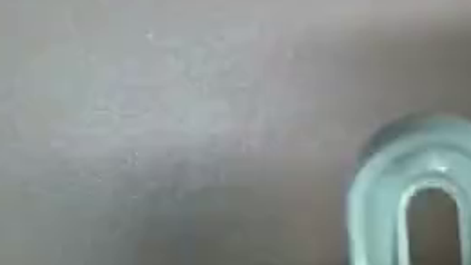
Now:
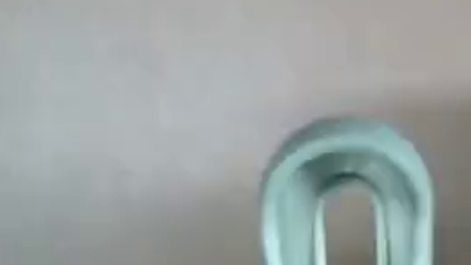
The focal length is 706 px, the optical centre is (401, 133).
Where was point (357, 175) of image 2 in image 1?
moved
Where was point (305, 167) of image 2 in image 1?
moved
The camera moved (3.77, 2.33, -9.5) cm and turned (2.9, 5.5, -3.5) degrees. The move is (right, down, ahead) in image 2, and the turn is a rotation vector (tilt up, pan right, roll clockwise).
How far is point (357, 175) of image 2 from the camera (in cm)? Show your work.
Match in image 1: it moved, so can't triangulate
Estimated depth ≈ 13.1 cm
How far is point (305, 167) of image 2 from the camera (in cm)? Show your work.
Match in image 1: it moved, so can't triangulate
Estimated depth ≈ 12.6 cm
